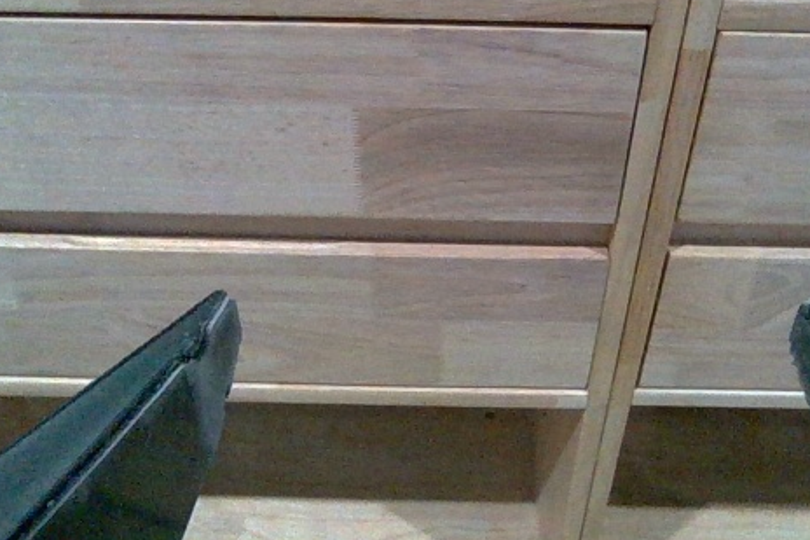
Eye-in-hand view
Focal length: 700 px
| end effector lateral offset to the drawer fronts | 0.132 metres left |
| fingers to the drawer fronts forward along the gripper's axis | 0.299 metres |
